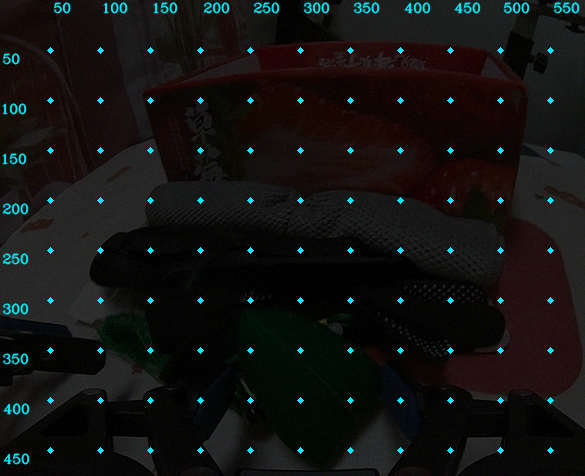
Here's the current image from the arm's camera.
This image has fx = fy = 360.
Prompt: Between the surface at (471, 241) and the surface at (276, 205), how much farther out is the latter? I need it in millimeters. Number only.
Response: 72

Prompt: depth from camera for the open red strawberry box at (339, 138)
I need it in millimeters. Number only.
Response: 250

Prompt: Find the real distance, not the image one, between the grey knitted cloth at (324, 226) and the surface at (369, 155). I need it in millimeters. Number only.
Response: 61

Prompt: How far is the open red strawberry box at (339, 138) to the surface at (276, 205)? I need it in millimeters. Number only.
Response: 66

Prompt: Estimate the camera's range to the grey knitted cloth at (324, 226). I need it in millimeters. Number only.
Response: 240

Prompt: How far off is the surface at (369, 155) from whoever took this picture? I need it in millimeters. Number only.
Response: 248

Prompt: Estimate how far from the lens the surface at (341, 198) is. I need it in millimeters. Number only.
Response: 242

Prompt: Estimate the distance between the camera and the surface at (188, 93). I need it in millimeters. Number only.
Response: 273

